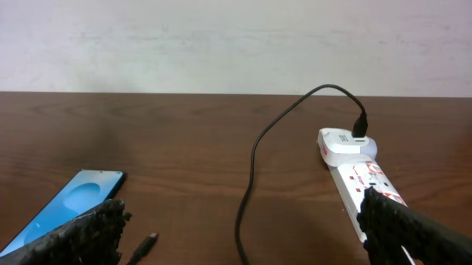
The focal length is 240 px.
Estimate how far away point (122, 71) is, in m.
0.601
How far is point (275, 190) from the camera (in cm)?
32.7
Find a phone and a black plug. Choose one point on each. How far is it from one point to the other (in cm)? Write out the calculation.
Phone: at (92, 187), depth ≈ 32.6 cm
Black plug: at (359, 129), depth ≈ 31.8 cm
Difference in the image plane ≈ 37.0 cm
Depth difference = 32.6 − 31.8 = 0.8 cm
Straight-line distance = √(difference in the image plane² + depth difference²) = √(37.0² + 0.8²) = 37.0 cm
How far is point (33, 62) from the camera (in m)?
0.609
